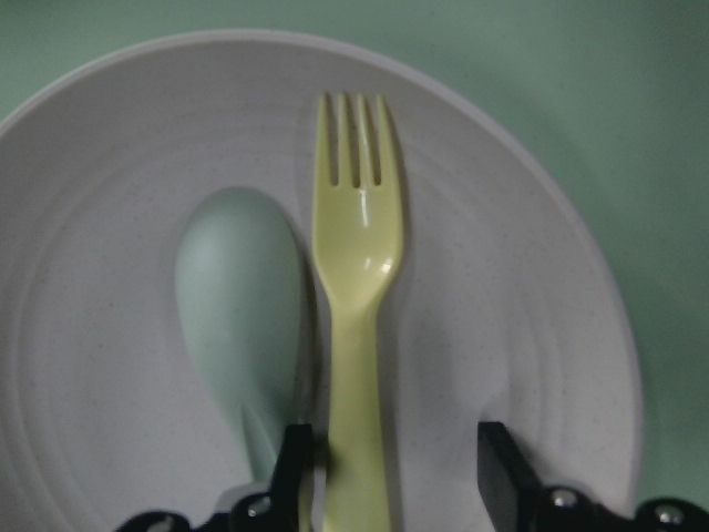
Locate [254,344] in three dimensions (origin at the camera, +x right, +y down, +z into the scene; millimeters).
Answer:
(-28, 21, 140)

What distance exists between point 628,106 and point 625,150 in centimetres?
1.1

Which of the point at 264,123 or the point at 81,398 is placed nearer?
the point at 264,123

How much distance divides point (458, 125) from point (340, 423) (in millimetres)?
86

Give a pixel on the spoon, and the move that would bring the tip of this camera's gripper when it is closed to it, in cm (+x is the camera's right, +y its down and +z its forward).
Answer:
(239, 300), offset (-4.3, -4.9, -2.2)

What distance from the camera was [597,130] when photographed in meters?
0.14

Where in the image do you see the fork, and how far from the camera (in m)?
[358, 244], 0.142 m

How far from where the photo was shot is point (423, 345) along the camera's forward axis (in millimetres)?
148

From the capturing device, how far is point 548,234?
0.12 m

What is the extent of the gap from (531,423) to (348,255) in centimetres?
6.9

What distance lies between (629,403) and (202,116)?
0.424 feet

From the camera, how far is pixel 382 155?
136mm

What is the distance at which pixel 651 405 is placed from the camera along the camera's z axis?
146mm

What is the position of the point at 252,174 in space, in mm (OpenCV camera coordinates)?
(-29, -26, 146)

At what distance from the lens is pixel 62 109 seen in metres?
0.13

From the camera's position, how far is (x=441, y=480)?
0.15 meters

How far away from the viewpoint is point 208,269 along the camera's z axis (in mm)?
139

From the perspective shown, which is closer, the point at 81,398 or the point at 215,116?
the point at 215,116
